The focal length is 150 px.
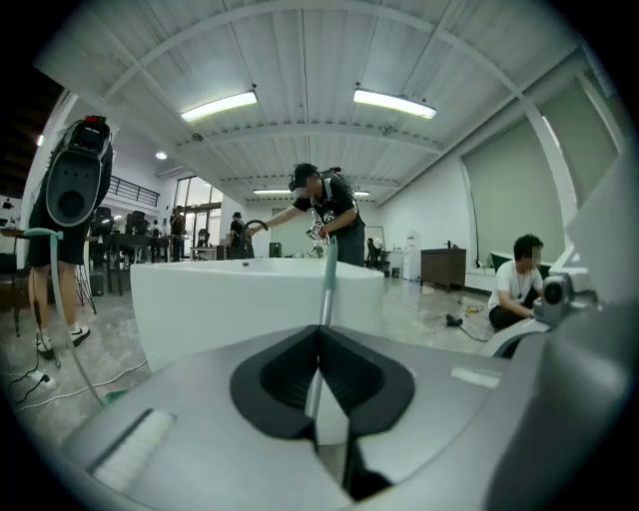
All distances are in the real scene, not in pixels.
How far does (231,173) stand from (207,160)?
0.77m

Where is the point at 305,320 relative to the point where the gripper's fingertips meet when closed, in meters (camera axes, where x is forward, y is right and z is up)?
(0.155, -0.033, -0.066)

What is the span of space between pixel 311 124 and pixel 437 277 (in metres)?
3.30

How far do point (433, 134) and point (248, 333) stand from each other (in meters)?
3.50

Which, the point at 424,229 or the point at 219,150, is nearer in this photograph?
the point at 219,150

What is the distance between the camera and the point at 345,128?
6.471 ft

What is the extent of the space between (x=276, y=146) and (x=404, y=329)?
3491 millimetres

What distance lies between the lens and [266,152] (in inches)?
105.47

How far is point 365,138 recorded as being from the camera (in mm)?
2055

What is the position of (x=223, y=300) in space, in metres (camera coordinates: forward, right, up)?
(0.260, -0.186, -0.087)

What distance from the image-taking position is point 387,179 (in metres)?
3.66

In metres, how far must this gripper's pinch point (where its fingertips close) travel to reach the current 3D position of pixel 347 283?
0.17

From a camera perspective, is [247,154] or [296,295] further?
[247,154]

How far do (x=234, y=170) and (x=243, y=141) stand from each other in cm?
106.0

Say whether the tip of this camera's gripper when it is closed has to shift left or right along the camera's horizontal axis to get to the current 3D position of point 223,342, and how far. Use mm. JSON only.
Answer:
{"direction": "left", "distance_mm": 207}

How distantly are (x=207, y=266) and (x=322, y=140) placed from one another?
2924mm

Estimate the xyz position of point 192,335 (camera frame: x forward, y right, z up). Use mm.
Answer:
(256, -283, -179)

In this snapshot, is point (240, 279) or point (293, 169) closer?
point (240, 279)

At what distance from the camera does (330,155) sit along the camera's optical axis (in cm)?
284.8

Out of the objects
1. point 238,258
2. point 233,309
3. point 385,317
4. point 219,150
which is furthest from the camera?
point 219,150

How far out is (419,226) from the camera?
3.20 meters

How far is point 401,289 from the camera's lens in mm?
2426

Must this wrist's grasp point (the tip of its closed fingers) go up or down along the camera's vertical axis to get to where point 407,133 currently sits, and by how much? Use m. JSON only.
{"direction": "up", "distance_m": 2.192}

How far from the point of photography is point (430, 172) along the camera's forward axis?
2.64 m

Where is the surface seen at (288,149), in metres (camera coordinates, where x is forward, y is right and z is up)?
(2.640, -0.612, 2.166)

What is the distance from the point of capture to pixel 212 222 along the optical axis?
4759 mm

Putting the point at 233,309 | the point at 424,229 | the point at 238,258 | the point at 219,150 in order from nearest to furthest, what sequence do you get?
the point at 233,309 → the point at 238,258 → the point at 219,150 → the point at 424,229
